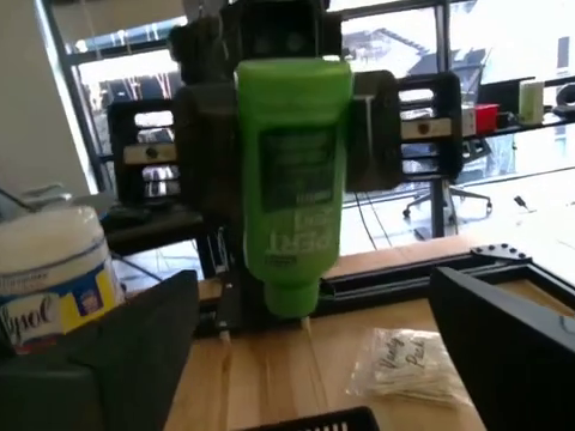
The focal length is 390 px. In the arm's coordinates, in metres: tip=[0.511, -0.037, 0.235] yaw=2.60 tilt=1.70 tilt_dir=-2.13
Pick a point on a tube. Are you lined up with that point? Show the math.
Tube: pixel (291, 180)
Where the gripper would land if lowered vertically: below the image
Offset right in the image: about -0.005 m
Offset up in the image: about 0.024 m
Image right, in the arm's axes = (cos(yaw), sin(yaw)) = (cos(2.60), sin(2.60)) = (-0.857, 0.516)
Image up, in the arm's axes = (-sin(yaw), cos(yaw)) = (-0.516, -0.857)
Move = offset right * image right + offset up * image up = -0.005 * (-0.857, 0.516) + 0.024 * (-0.516, -0.857) = (-0.008, -0.023) m
Goal = tip + move = (0.511, -0.037) + (-0.008, -0.023) = (0.503, -0.060) m
Distance to move = sqrt((-0.008)^2 + (-0.023)^2) = 0.024 m
Lined up (within 0.02 m)? 0.024 >= 0.02, so no
